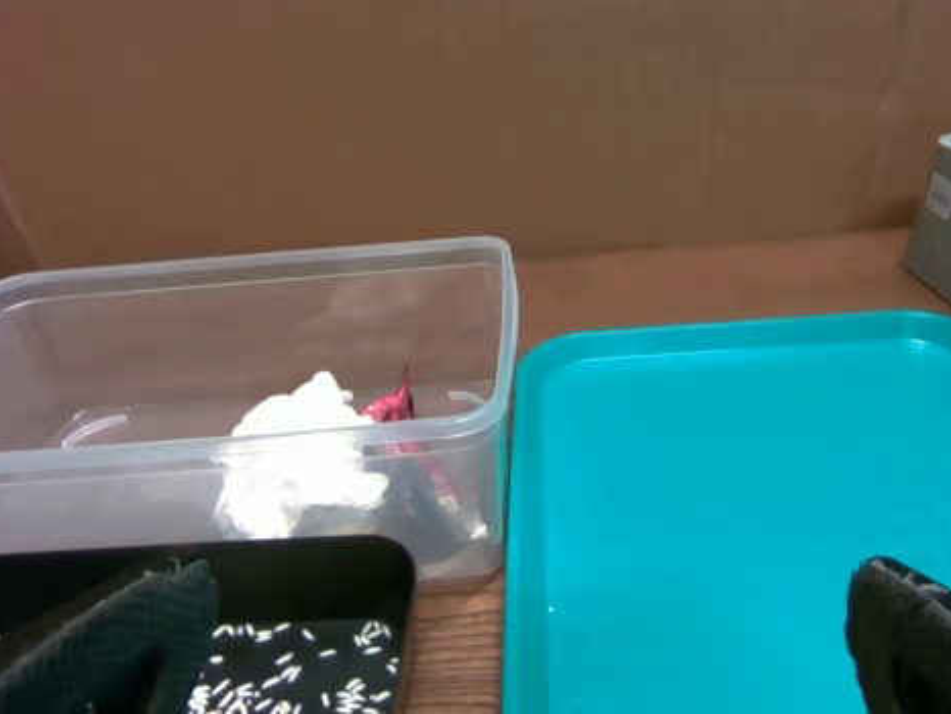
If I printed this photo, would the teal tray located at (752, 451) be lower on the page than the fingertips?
no
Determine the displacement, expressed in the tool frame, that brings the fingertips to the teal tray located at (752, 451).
right by 11.8 cm, then down by 13.6 cm, then forward by 22.8 cm
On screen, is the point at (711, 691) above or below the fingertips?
below
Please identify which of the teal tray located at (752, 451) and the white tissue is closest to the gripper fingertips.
white tissue
